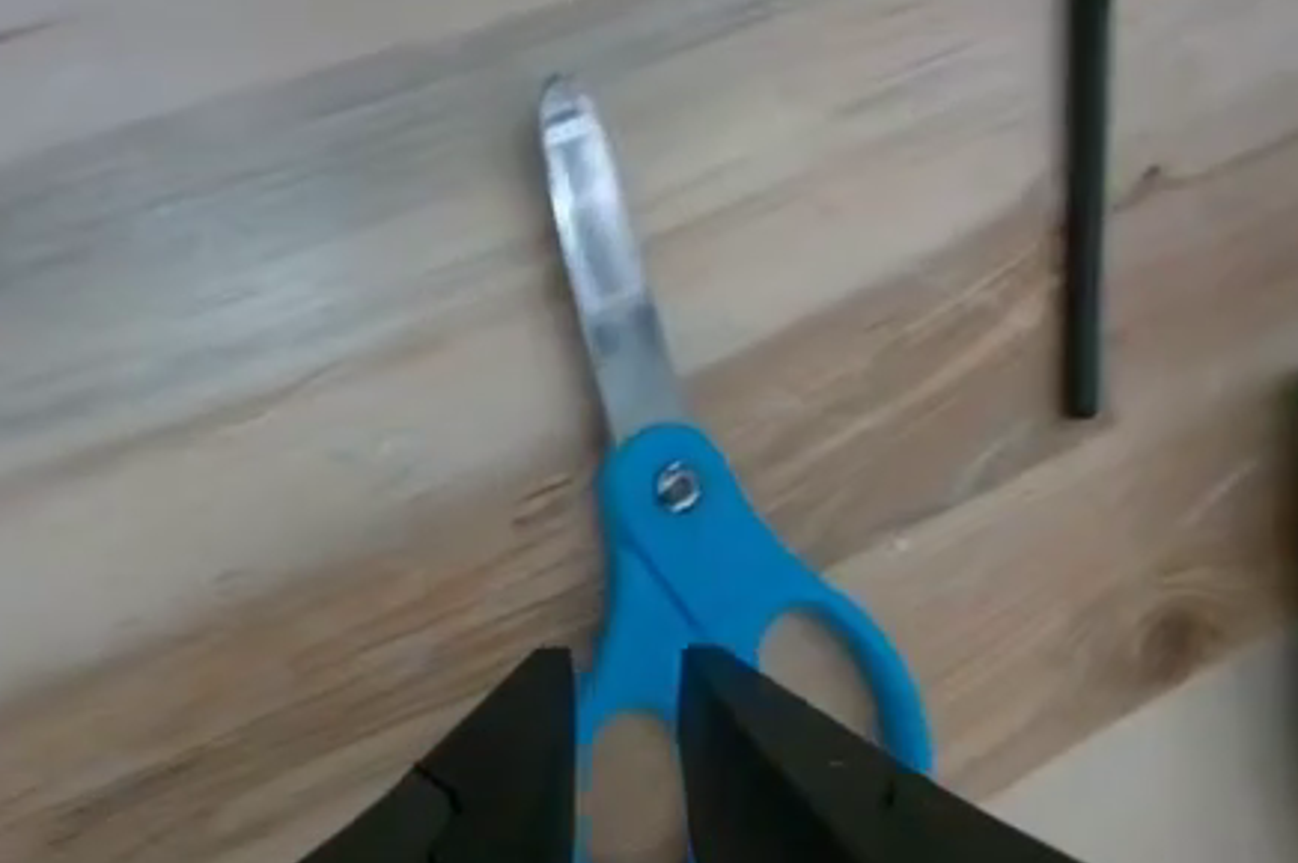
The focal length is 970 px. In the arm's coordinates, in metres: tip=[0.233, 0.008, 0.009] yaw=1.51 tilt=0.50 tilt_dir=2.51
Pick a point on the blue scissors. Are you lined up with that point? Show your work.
Blue scissors: pixel (707, 575)
Going straight down, the gripper lands at: (595, 683)
Offset right in the image ≈ 0.014 m
Offset up in the image ≈ 0.013 m
Image right, in the arm's axes = (cos(yaw), sin(yaw)) = (cos(1.51), sin(1.51)) = (0.061, 0.998)
Image up, in the arm's axes = (-sin(yaw), cos(yaw)) = (-0.998, 0.061)
Move = offset right × image right + offset up × image up = 0.014 × (0.061, 0.998) + 0.013 × (-0.998, 0.061) = (-0.012, 0.015) m
Target = tip + move = (0.233, 0.008) + (-0.012, 0.015) = (0.221, 0.023) m
Distance to move = √((-0.012)² + 0.015²) = 0.019 m
Lined up (within 0.02 m)? 0.019 < 0.02, so yes
